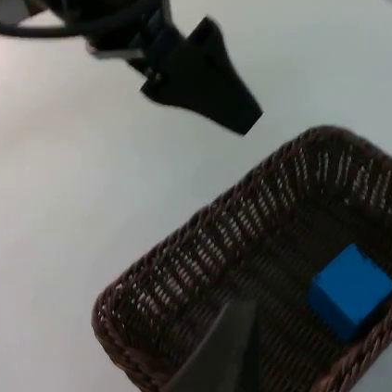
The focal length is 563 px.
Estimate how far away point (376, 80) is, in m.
0.697
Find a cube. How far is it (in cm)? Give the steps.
Pixel: (353, 287)
Endpoints: (323, 317), (373, 262)
Span in pixels = sqrt((373 - 323)^2 + (317 - 262)^2) = 74 px
Actual span: about 6.3 cm
Distance from the camera = focal length * actual span / span in pixels = 563 * 6.3 / 74 = 47.9 cm
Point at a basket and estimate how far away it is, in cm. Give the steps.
Pixel: (171, 262)
Endpoints: (218, 196), (363, 374)
Span in pixels = sqrt((363 - 218)^2 + (374 - 196)^2) = 230 px
Actual span: about 19.5 cm
Distance from the camera = focal length * actual span / span in pixels = 563 * 19.5 / 230 = 47.7 cm
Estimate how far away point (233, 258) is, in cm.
52.5
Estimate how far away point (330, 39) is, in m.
0.747
